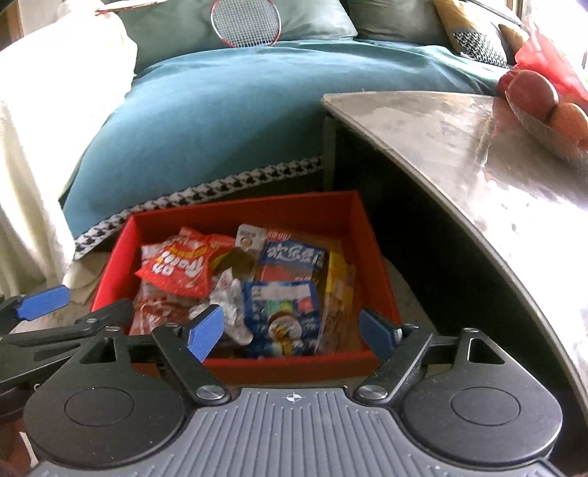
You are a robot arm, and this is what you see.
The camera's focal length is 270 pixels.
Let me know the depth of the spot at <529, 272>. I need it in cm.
12.9
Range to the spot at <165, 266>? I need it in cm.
25.6
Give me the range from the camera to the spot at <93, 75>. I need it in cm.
29.4
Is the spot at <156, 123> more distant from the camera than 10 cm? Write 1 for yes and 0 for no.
1
